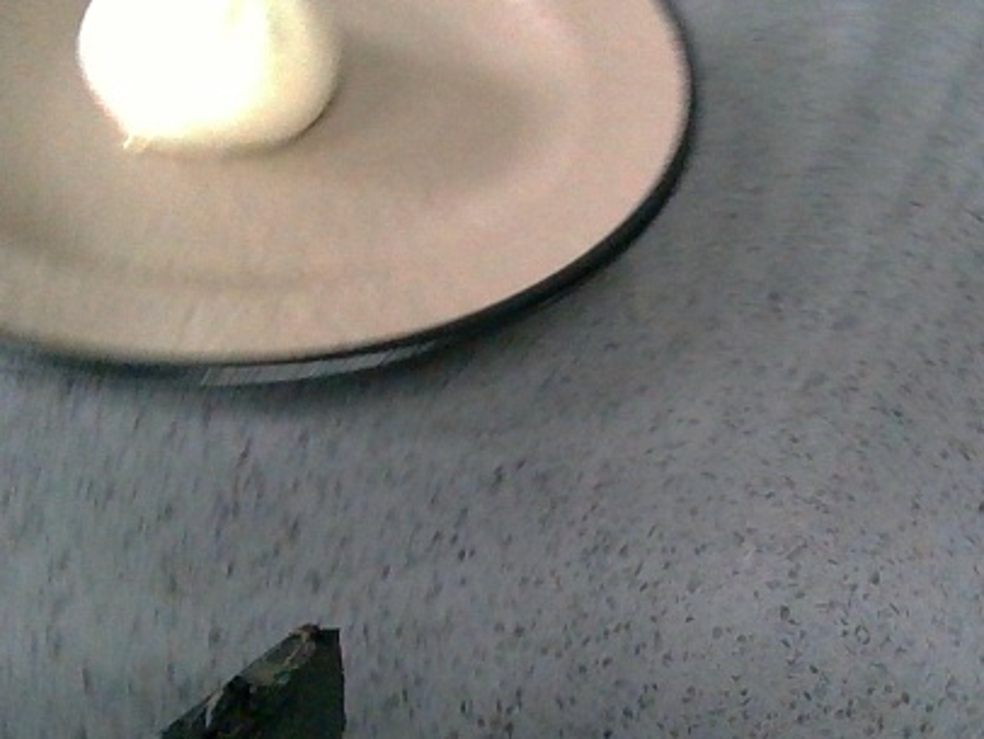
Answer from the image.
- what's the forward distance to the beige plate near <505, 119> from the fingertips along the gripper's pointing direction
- 197 millimeters
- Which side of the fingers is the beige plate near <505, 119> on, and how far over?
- 45 millimeters left
